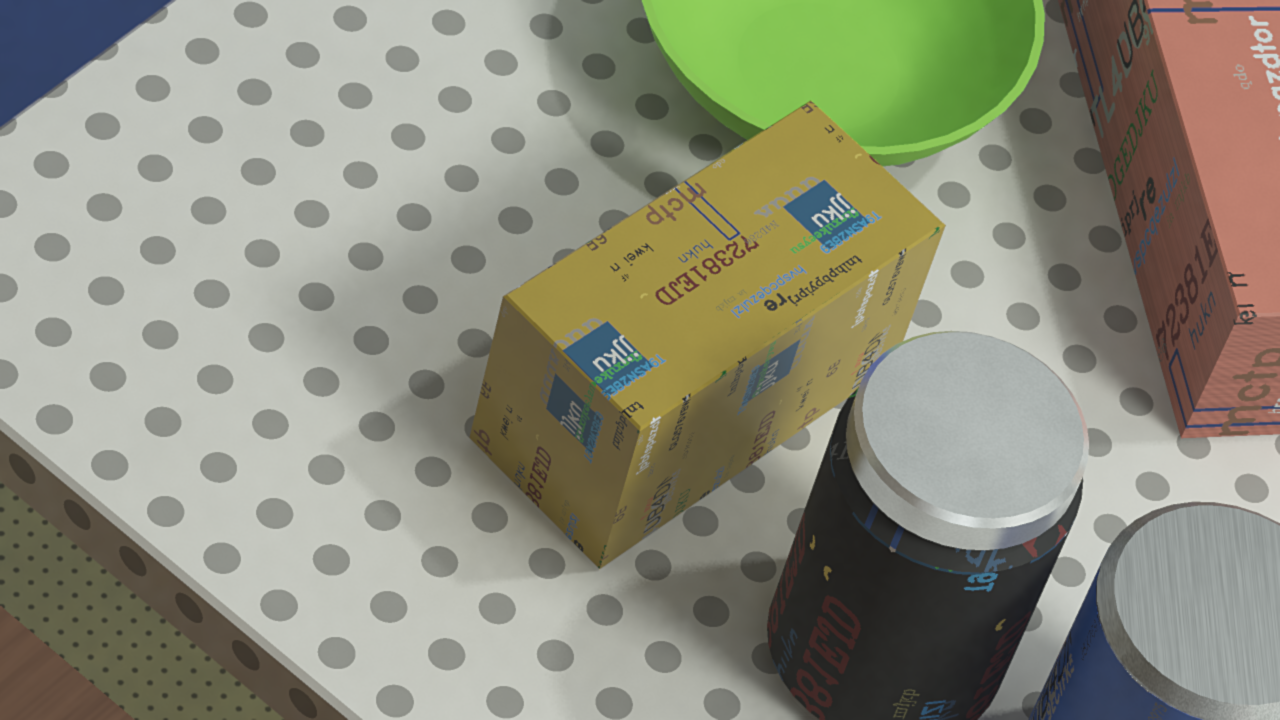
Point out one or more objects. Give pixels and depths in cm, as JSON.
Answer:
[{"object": "jar", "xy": [929, 532], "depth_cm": 117.8}]

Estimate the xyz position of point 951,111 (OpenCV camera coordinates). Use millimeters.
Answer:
(103, -82, 1402)

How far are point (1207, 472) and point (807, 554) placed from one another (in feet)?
0.588

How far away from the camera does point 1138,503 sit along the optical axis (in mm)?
1337

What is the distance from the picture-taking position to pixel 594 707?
49.54 inches

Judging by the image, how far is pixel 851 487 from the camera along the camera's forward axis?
1.193 metres

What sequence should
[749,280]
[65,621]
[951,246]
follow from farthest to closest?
[65,621]
[951,246]
[749,280]

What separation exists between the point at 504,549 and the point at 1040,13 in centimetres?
26.7

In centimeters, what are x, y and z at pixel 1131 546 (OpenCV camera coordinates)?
(13.8, 5.2, 118.9)

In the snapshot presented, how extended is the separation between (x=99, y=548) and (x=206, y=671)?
0.786 meters

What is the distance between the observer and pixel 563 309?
1249 mm

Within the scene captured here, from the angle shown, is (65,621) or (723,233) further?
(65,621)

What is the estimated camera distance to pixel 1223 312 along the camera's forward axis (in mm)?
1314

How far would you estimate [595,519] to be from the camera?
1.273 m

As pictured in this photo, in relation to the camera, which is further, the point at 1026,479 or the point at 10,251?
the point at 10,251

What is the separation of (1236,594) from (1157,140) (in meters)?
0.226

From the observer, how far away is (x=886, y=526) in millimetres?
1187

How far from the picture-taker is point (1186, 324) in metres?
1.345
